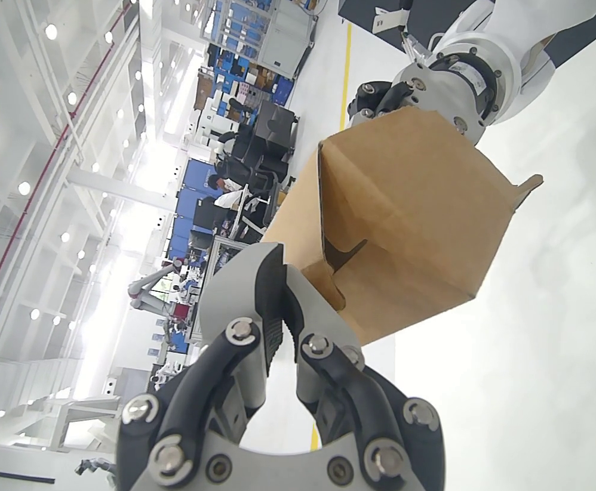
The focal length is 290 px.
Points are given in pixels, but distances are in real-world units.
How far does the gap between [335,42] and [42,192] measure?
6.816 meters

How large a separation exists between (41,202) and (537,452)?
332.76 inches

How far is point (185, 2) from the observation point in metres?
8.041

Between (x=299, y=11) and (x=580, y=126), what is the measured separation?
6.457 m

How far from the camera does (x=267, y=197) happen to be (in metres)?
3.477

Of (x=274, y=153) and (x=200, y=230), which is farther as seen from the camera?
(x=274, y=153)

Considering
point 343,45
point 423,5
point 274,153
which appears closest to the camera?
point 423,5

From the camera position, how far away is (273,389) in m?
2.773

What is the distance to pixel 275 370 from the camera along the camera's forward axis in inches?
111.42

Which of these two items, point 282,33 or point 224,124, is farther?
point 282,33

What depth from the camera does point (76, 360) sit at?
7.279m

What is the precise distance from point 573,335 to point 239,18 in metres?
6.664

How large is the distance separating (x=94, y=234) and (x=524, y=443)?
32.589 feet

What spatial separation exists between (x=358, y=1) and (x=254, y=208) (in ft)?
8.725

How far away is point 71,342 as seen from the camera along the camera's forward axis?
7285 millimetres

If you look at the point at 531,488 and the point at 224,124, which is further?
the point at 224,124

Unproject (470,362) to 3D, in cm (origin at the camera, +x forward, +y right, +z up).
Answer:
(46.6, 28.6, -19.3)

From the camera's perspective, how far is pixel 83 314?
7537 millimetres

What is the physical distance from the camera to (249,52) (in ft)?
18.574

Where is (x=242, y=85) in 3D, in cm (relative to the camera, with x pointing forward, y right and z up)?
(720.4, -137.9, 395.8)

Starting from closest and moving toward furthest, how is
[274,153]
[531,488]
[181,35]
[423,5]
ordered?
[531,488]
[423,5]
[274,153]
[181,35]

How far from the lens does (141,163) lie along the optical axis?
8504mm

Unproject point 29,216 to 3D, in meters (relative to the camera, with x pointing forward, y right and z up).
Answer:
(5.855, -6.008, 0.680)
